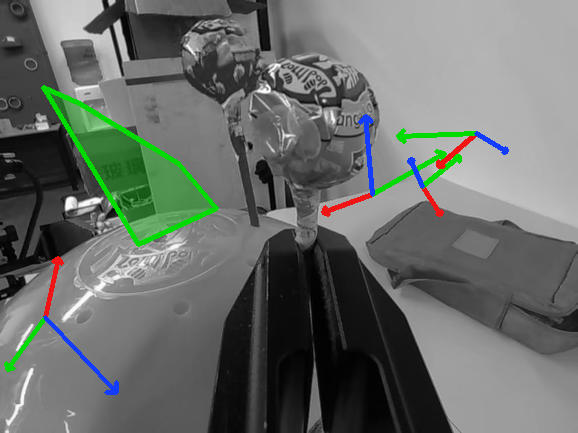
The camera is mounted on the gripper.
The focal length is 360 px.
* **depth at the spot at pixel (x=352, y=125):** 7.5cm.
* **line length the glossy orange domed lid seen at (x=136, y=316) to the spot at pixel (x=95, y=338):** 1.3cm.
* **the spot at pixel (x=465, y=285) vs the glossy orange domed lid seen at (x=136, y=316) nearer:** The glossy orange domed lid seen at (x=136, y=316).
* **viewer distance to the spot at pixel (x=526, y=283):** 38.1cm.
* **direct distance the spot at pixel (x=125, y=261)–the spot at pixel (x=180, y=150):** 83.7cm.
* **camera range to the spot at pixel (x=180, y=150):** 91.8cm.
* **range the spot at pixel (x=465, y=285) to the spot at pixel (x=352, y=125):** 37.6cm.
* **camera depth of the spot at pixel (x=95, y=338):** 10.8cm.
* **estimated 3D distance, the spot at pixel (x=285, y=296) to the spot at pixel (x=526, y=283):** 41.2cm.
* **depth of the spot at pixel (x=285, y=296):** 6.6cm.
